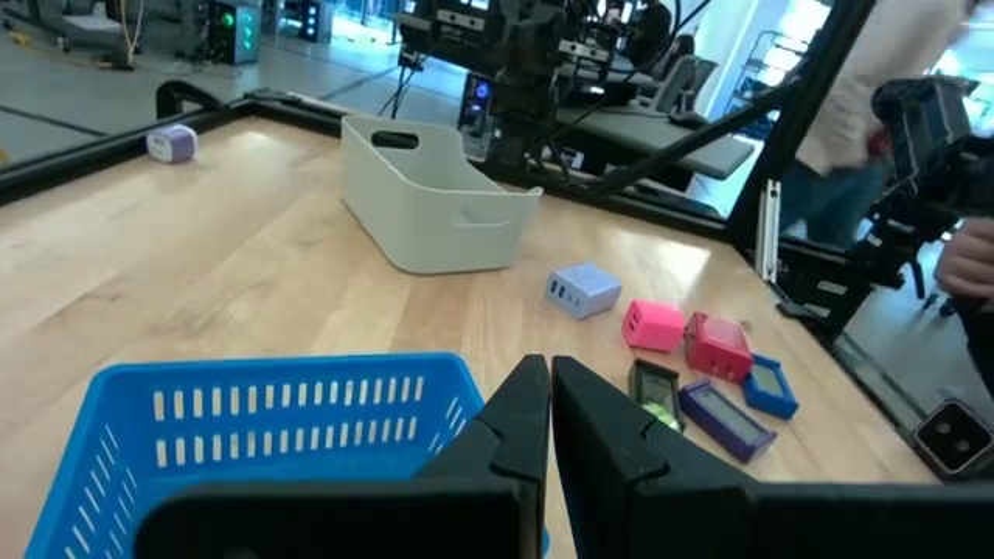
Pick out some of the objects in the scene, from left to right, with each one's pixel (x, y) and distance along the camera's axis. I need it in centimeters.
- blue plastic basket: [142, 435]; 20.9 cm
- white purple block: [173, 143]; 49.1 cm
- black computer tower: [233, 25]; 378.5 cm
- beige plastic bin: [427, 208]; 40.5 cm
- light purple box: [583, 291]; 43.6 cm
- pink box: [657, 326]; 41.8 cm
- red box: [718, 348]; 41.1 cm
- purple rectangular box: [743, 437]; 33.7 cm

